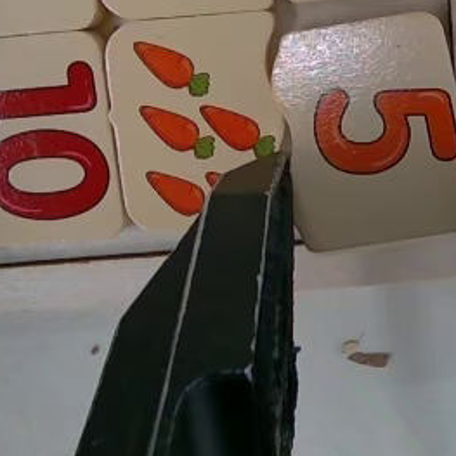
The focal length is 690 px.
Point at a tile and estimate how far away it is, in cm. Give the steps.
Location: (366, 89)
Endpoints: (353, 22), (391, 239)
Span in pixels = sqrt((391 - 353)**2 + (239 - 22)**2) = 220 px
Real span ~ 3.4 cm
Depth = focal length * real span / span in pixels = 690 * 3.4 / 220 = 10.7 cm
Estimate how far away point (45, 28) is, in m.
0.11
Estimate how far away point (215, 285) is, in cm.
6.9
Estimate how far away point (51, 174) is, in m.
0.12
